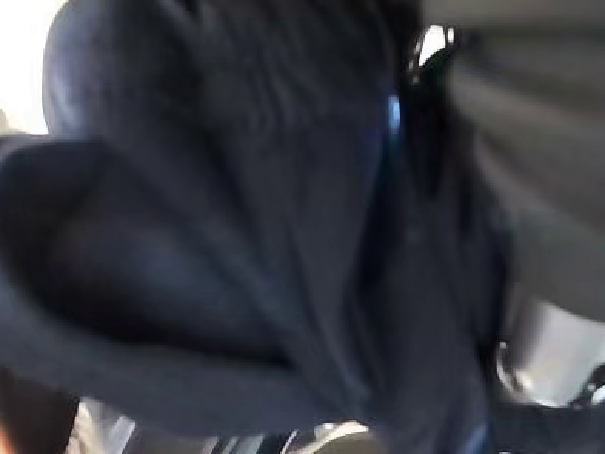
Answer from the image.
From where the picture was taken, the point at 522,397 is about 3.2 in away.
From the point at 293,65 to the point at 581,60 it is 1.3 in.
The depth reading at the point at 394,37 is 2.8 in.
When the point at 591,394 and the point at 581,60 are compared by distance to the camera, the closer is the point at 581,60.
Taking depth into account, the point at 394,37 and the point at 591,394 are 2.6 in apart.
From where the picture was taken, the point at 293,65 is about 2.7 in away.
